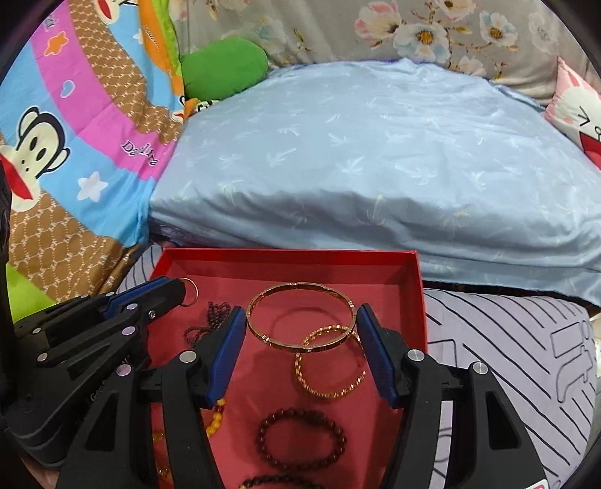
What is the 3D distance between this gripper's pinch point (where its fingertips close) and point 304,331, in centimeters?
6.5

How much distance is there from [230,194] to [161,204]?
5.53 inches

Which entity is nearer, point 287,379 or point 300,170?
point 287,379

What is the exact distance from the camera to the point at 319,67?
0.658 m

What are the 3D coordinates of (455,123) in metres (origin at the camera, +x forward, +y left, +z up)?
(0.305, -0.279, 0.235)

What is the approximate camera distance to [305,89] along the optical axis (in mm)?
512

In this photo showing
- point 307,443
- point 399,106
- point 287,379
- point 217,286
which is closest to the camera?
point 307,443

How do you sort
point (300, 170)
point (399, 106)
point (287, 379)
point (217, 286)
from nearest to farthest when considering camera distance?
1. point (287, 379)
2. point (217, 286)
3. point (300, 170)
4. point (399, 106)

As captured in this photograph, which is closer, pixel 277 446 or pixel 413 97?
pixel 277 446

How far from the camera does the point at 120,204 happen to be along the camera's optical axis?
0.308 m

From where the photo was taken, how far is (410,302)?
0.160 metres

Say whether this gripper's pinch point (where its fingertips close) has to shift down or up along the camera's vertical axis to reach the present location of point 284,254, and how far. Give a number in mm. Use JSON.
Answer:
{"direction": "up", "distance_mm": 35}

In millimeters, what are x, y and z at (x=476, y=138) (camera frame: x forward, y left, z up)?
(268, -289, 189)

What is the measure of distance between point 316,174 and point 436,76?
2.294 ft

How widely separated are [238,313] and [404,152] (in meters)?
0.276

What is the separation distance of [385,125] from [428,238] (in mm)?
206

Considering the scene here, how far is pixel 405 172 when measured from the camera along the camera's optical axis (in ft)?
0.776

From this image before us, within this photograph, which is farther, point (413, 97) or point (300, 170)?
point (413, 97)

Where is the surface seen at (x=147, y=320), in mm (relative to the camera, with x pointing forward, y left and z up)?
(105, 85, -37)

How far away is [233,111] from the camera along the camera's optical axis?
1.642 ft

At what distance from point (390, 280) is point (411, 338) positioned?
2.24 inches

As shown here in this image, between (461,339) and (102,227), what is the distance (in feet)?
1.644

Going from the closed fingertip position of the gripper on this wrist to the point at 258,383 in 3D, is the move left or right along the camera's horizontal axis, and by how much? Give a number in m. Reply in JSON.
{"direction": "left", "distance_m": 0.036}

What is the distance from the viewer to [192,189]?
0.296 m

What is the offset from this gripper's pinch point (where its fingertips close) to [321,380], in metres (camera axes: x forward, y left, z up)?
(0.030, -0.014, -0.061)

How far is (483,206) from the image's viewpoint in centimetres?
19.2

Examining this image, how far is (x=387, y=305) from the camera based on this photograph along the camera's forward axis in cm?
18.5
